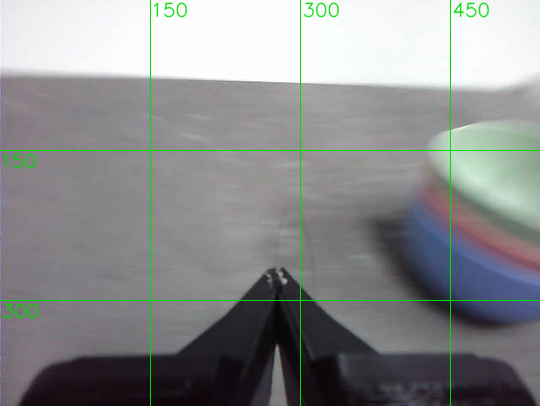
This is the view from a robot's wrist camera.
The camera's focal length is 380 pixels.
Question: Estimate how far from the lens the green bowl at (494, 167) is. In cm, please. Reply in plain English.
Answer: From where the picture was taken, the green bowl at (494, 167) is about 34.5 centimeters away.

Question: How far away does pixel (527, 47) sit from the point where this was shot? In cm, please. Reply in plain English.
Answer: Pixel (527, 47) has a depth from the camera of 94.4 centimeters.

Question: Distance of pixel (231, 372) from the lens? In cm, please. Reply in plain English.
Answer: The image puts pixel (231, 372) at a depth of 6.5 centimeters.

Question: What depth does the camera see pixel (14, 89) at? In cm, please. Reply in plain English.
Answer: In this image, the depth of pixel (14, 89) is roughly 57.0 centimeters.

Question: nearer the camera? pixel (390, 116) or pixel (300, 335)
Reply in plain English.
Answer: The nearer to the camera, of pixel (390, 116) and pixel (300, 335), is pixel (300, 335).

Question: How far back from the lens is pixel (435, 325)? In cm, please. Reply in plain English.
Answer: As far as I can tell, pixel (435, 325) is 29.6 centimeters from the camera.

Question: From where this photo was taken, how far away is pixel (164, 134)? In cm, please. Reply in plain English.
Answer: The depth of pixel (164, 134) is 50.9 centimeters.

